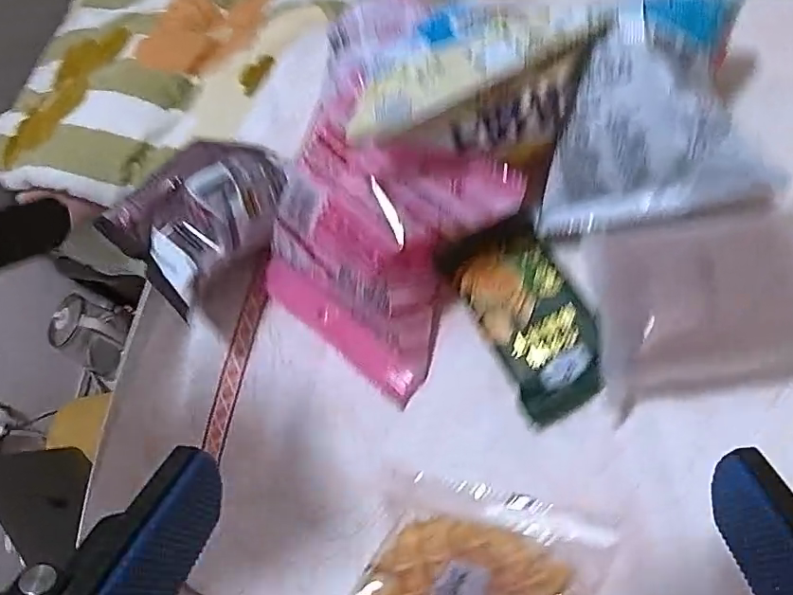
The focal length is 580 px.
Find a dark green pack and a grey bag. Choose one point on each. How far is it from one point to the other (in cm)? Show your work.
Dark green pack: at (539, 315), depth: about 26.0 cm
Grey bag: at (653, 135), depth: about 23.6 cm
Difference across the image: about 9.2 cm
Depth difference = 26.0 - 23.6 = 2.4 cm
Total distance = sqrt(difference across the image^2 + depth difference^2) = sqrt(9.2^2 + 2.4^2) = 9.5 cm
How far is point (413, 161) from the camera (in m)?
0.248
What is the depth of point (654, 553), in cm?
20.9
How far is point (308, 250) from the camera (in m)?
0.279
